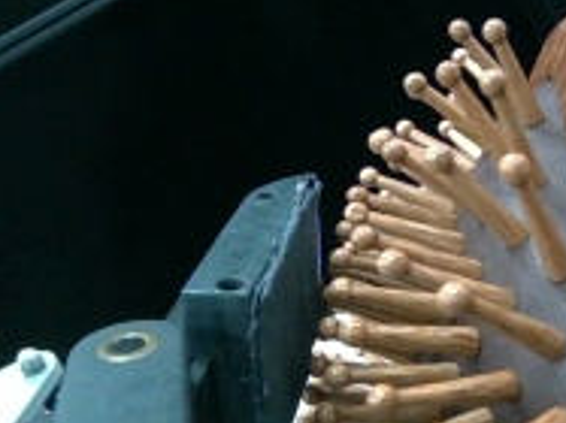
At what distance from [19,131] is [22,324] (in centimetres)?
34.9

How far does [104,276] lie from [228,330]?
1.292 metres

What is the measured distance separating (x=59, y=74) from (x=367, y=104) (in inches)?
24.01

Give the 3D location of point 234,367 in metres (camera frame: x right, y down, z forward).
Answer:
(-0.005, 0.019, 0.083)

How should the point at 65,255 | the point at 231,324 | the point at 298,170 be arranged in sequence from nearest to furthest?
the point at 231,324 → the point at 65,255 → the point at 298,170

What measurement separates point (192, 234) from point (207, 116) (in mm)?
235

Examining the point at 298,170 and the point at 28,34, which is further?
the point at 298,170

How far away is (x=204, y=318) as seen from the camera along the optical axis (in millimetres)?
83

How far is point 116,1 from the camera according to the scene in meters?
1.230

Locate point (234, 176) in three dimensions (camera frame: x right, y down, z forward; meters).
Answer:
(-0.091, -0.071, 1.379)

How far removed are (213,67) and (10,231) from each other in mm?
466

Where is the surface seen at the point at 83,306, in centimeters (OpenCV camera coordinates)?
(-35.9, 17.6, 132.9)

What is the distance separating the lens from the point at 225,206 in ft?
4.535

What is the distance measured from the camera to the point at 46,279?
130.7 centimetres

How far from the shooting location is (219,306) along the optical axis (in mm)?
82

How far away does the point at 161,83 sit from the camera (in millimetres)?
1313

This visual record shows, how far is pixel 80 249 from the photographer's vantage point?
1313 millimetres

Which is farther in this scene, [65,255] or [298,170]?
[298,170]

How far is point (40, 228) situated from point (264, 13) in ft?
1.928

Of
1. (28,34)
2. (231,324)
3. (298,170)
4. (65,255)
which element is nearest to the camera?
(231,324)

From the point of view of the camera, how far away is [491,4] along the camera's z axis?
145.7 cm

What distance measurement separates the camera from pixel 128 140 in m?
1.307

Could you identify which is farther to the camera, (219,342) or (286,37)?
(286,37)
